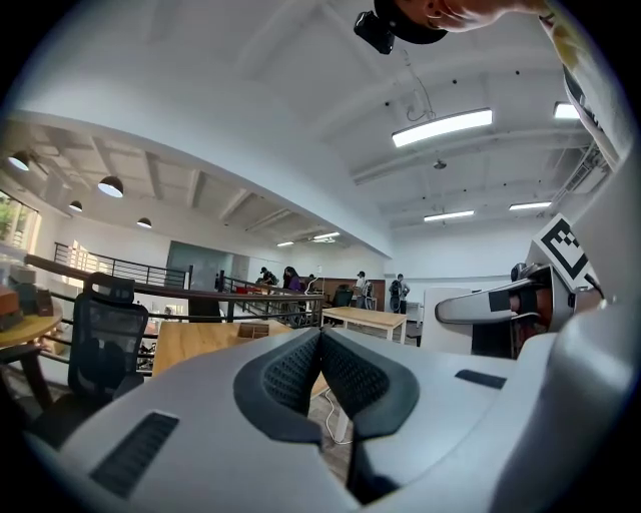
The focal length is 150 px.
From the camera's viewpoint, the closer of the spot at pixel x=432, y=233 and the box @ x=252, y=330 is the box @ x=252, y=330.
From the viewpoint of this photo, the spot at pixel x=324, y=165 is 2.7 meters away.
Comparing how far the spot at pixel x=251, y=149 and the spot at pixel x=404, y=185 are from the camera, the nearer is the spot at pixel x=251, y=149.
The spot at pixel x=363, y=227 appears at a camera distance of 3.7 meters.
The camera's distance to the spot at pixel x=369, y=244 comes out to 4.0 meters.
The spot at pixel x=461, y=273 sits 4.0 meters from the camera.
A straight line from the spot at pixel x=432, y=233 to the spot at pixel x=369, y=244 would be 3.0 meters long.
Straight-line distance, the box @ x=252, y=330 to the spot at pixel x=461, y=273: 6.0 meters.
